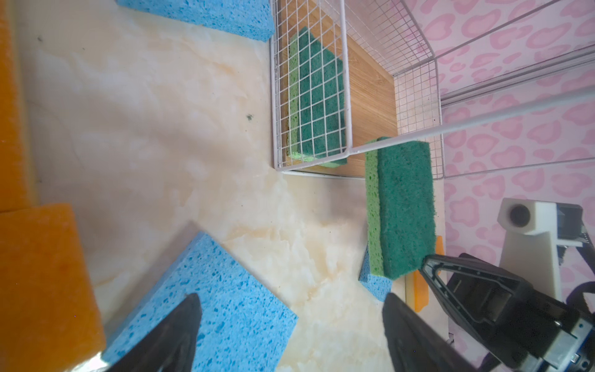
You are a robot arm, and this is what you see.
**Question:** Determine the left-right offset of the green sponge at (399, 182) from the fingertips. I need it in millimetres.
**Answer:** right: 104 millimetres

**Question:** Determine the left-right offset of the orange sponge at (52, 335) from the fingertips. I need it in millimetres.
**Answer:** left: 101 millimetres

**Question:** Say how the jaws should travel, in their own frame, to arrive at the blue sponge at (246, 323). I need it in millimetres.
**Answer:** left: 32 millimetres, down: 71 millimetres, forward: 37 millimetres

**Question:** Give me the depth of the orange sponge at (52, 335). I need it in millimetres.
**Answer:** ~89 millimetres

